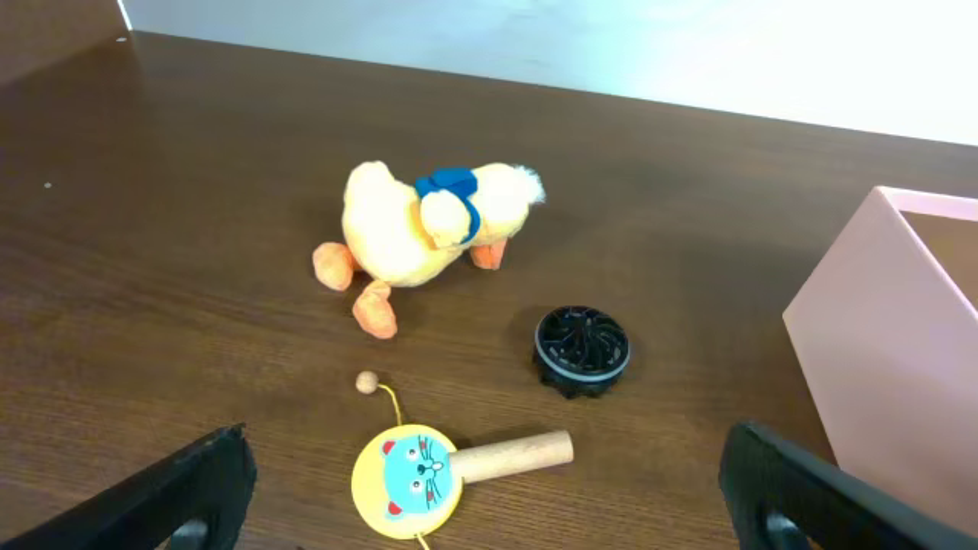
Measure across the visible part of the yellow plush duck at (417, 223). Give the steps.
Physical size ≈ 13.6 cm
Edges: (325, 284), (506, 165)
Size in the image = √((506 − 325)² + (284 − 165)²) = 217 px
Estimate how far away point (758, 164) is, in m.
0.48
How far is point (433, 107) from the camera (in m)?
0.52
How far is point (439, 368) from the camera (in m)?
0.28
